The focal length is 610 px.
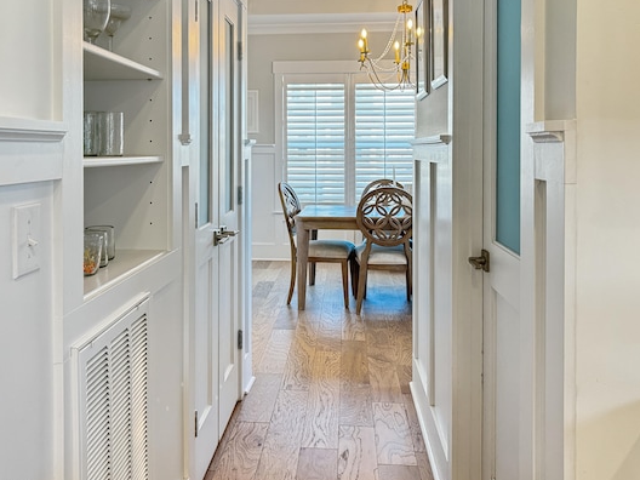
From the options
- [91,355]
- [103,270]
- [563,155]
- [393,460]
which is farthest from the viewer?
[393,460]

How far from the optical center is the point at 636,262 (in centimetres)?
104

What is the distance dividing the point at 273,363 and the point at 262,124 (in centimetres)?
380

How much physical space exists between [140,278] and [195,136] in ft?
2.30

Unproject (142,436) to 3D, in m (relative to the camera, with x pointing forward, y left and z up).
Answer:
(1.57, 0.46, -0.51)

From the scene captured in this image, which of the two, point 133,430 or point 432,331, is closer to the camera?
point 133,430

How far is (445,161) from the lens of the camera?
2119mm

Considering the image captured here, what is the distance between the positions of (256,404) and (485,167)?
5.75 ft

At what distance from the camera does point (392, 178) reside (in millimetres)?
6754

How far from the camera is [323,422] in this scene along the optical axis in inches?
113

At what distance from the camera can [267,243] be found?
7062 mm

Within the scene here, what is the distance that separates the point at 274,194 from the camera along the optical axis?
6.92 m

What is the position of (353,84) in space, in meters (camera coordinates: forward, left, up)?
(6.70, -0.36, 1.71)

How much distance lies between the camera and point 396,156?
676cm

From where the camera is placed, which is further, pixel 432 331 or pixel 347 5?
pixel 347 5

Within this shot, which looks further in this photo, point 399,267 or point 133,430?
point 399,267

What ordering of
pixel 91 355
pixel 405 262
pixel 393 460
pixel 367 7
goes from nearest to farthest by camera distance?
pixel 91 355
pixel 393 460
pixel 405 262
pixel 367 7

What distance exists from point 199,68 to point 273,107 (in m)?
4.72

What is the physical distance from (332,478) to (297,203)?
12.4ft

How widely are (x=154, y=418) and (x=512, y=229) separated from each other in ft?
3.62

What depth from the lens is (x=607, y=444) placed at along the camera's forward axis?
1058 millimetres

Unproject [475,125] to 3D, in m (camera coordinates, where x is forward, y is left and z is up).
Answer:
(1.92, -0.48, 0.36)

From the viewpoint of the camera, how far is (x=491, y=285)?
6.12 feet
